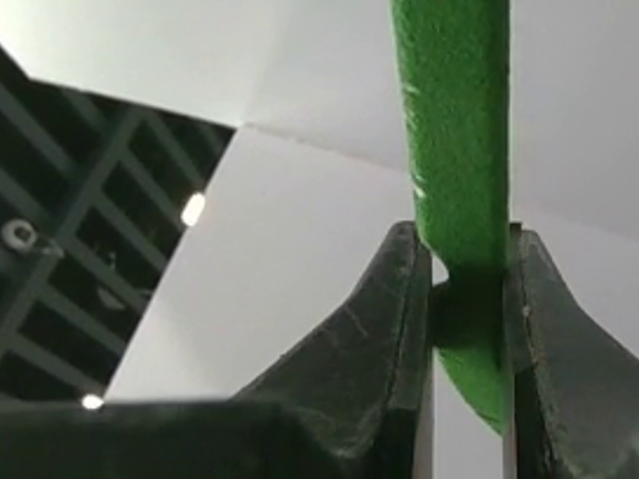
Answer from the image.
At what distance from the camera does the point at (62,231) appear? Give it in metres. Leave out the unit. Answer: 2.754
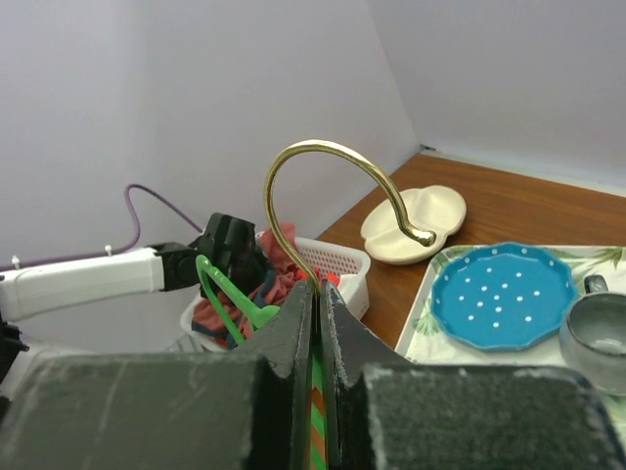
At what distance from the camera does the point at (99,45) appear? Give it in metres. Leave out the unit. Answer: 0.635
